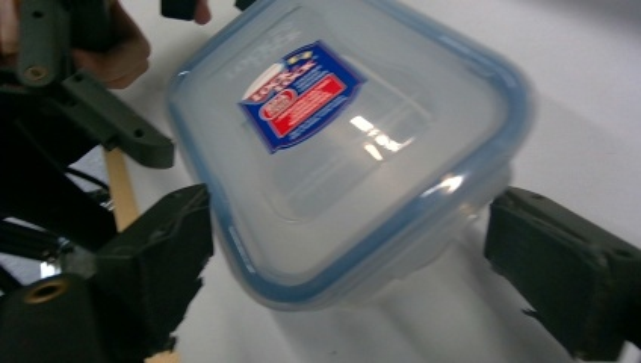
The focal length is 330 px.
- Compute the norm of the vector from the small box seen at (340,142) to pixel (430,209). In centimetres, please.
- 3.1 centimeters
- From where the camera is, is the small box seen at (340,142) the more distant one compared to pixel (156,297)?
- Yes
- Would you say pixel (499,310) is behind pixel (321,315), depth-wise, from the camera's view?
- No
- which one is more distant pixel (504,203) or pixel (498,315)
- Pixel (498,315)
- Between pixel (561,64) and pixel (430,209), which is nearer the lens?
- Pixel (430,209)
